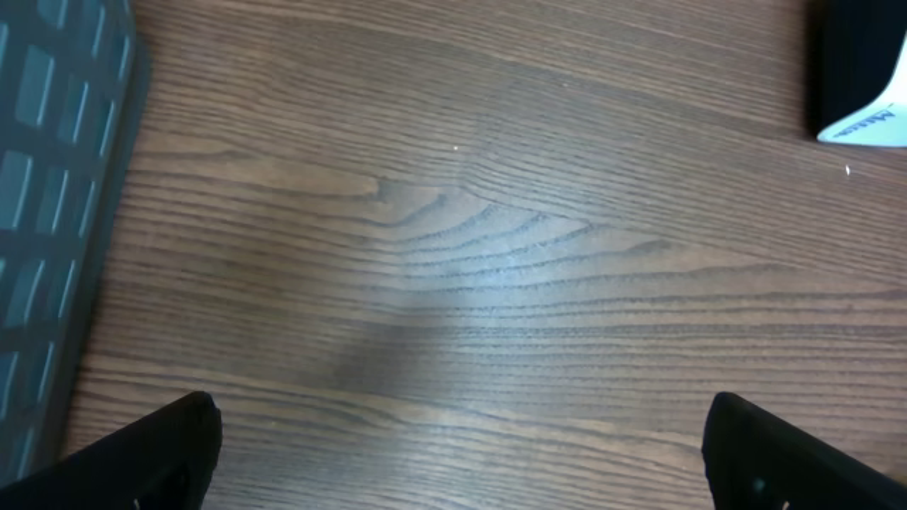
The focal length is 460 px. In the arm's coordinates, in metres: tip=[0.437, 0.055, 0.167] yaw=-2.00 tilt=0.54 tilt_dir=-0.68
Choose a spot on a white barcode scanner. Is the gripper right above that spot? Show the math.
White barcode scanner: pixel (865, 40)
Going straight down, the gripper lands at: (407, 334)
Offset right in the picture: about 0.266 m
Offset up in the picture: about 0.177 m
Picture right, in the arm's axes = (cos(yaw), sin(yaw)) = (cos(-2.00), sin(-2.00)) = (-0.416, -0.909)
Picture up, in the arm's axes = (-sin(yaw), cos(yaw)) = (0.909, -0.416)
Move = offset right * picture right + offset up * picture up = 0.266 * (-0.416, -0.909) + 0.177 * (0.909, -0.416) = (0.050, -0.315) m
Target = tip + move = (0.437, 0.055) + (0.050, -0.315) = (0.487, -0.260) m
Length of the move = sqrt(0.050^2 + (-0.315)^2) = 0.319 m
Lined up (within 0.02 m)? 0.319 >= 0.02, so no
